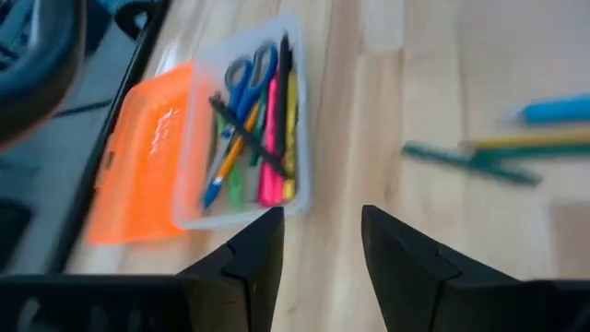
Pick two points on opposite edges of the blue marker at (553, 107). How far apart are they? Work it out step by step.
Real span ~ 1.6 cm
Edge pixels: (553, 99), (555, 123)
Apparent span = sqrt((555 - 553)**2 + (123 - 99)**2) = 24 px
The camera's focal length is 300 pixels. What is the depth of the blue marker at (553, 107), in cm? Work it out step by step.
Depth = focal length * real span / apparent span = 300 * 1.6 / 24 = 20.0 cm
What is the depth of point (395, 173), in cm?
23.5
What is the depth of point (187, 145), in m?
0.306
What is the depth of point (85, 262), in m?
0.366
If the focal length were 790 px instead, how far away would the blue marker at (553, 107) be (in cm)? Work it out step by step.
Depth = focal length * real span / apparent span = 790 * 1.6 / 24 = 52.7 cm
